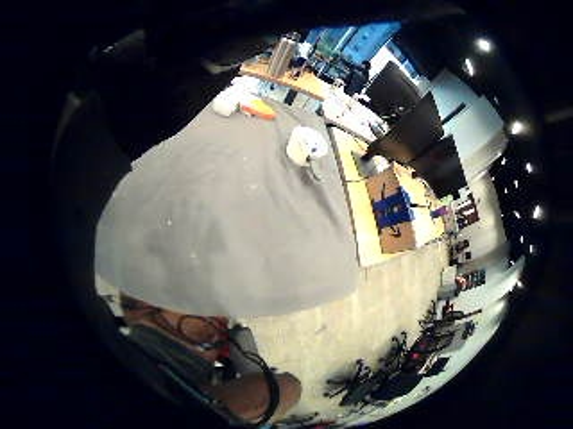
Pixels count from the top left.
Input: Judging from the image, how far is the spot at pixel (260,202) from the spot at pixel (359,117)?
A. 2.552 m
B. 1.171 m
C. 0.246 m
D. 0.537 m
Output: B
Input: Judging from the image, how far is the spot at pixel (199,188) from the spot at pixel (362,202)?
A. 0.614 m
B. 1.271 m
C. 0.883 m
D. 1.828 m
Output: A
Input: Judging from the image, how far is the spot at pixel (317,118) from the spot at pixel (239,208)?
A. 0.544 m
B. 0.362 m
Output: A
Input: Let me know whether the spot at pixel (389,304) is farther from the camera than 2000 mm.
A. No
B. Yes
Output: A
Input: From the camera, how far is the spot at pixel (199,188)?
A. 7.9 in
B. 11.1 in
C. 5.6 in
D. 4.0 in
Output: B
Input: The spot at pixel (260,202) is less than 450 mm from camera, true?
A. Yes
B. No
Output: A
